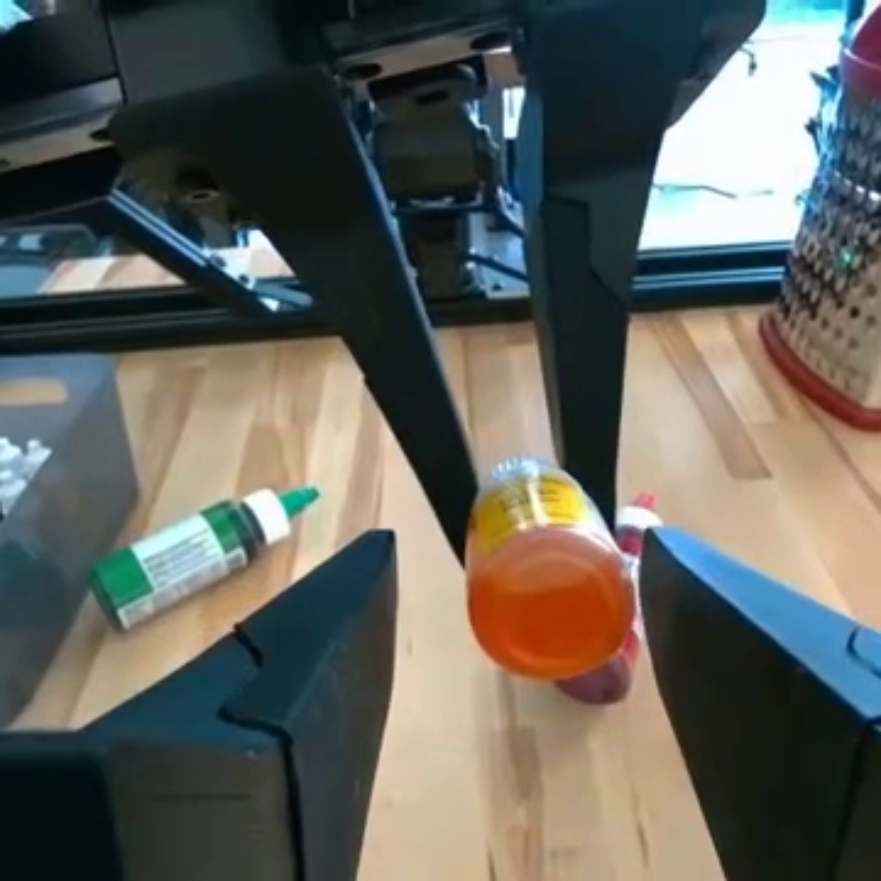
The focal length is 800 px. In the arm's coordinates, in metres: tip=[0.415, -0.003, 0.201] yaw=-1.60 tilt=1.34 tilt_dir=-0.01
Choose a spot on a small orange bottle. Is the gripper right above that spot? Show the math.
Small orange bottle: pixel (549, 588)
Going straight down, the gripper lands at: (537, 567)
Offset right in the picture ≈ 0.000 m
Offset up in the picture ≈ -0.017 m
Picture right, in the arm's axes = (cos(yaw), sin(yaw)) = (cos(-1.60), sin(-1.60)) = (-0.029, -1.000)
Picture up, in the arm's axes = (-sin(yaw), cos(yaw)) = (1.000, -0.029)
Move = offset right · picture right + offset up · picture up = 0.000 · (-0.029, -1.000) + (-0.017) · (1.000, -0.029) = (-0.017, 0.000) m
Goal = tip + move = (0.415, -0.003) + (-0.017, 0.000) = (0.398, -0.003) m
Distance to move = √((-0.017)² + 0.000²) = 0.017 m
Lined up (within 0.02 m)? 0.017 < 0.02, so yes
